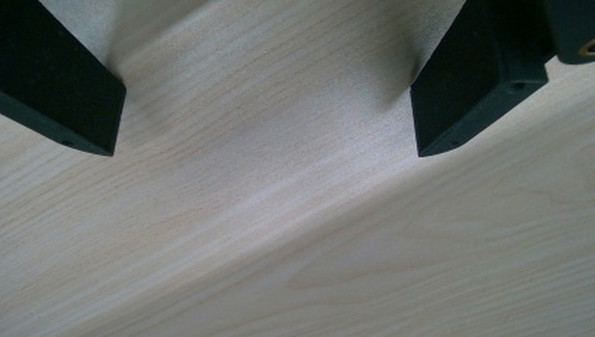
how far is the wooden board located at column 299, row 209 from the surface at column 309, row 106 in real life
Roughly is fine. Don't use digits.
Two inches
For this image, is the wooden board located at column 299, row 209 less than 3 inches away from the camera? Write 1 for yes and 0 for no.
0
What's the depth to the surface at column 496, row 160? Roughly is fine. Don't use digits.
Six inches
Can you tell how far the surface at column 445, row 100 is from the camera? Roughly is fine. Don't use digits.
Three inches
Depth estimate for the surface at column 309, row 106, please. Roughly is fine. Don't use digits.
Five inches
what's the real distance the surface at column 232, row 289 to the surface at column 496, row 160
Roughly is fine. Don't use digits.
Six inches
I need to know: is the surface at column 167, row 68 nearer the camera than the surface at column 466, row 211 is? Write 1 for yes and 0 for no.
1
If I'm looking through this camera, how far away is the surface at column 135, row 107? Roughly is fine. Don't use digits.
Five inches
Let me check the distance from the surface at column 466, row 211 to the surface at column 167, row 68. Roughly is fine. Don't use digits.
Six inches
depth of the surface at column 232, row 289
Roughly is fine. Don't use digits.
Seven inches
